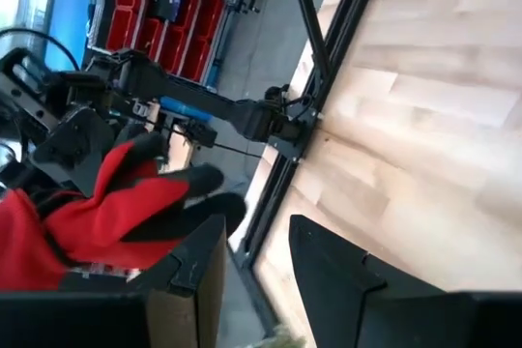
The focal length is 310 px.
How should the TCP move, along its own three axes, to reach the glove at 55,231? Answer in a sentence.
To bring the fingertips to the glove at 55,231, the gripper must move 0.125 m left, 0.048 m down and 0.082 m forward.
